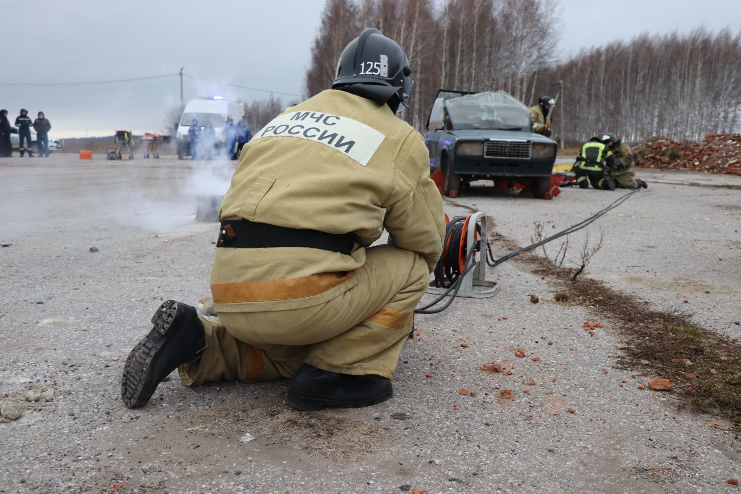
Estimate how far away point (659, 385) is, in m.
2.830
